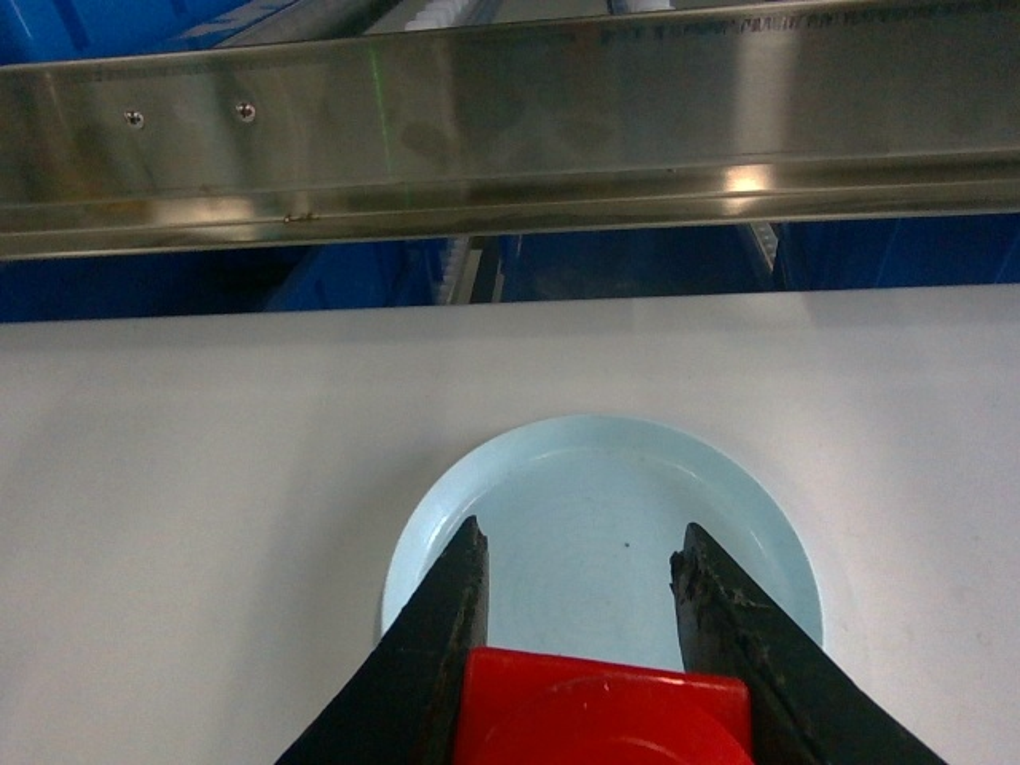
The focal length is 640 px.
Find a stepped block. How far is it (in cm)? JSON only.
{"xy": [606, 719], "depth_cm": 6.4}
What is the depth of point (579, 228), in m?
0.340
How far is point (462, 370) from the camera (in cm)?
39.2
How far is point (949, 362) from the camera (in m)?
0.366
